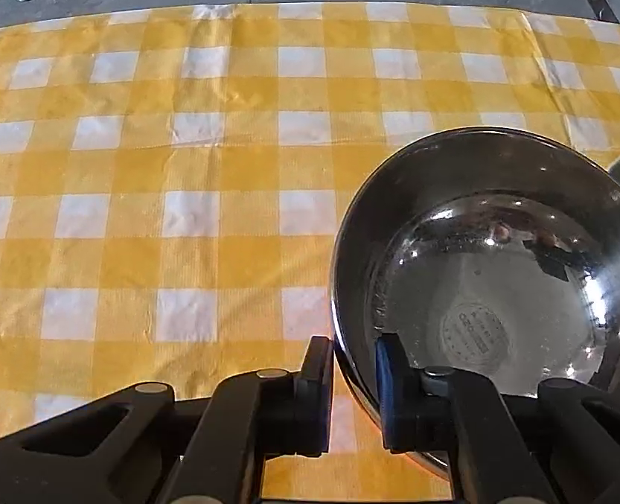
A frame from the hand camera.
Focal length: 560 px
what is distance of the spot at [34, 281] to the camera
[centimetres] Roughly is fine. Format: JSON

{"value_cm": 26}

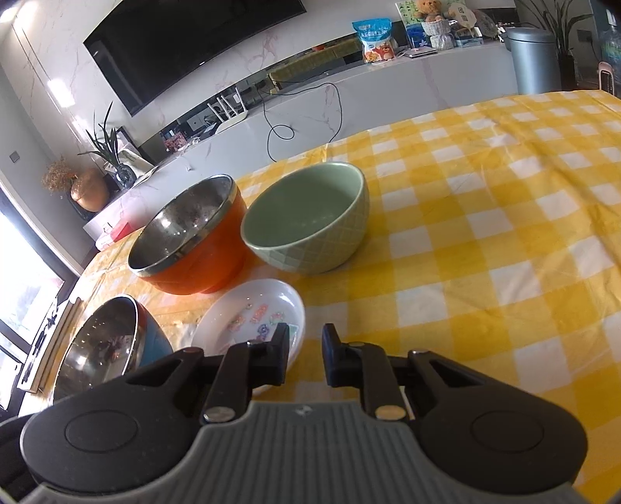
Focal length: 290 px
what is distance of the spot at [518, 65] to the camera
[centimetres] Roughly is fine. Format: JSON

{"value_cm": 79}

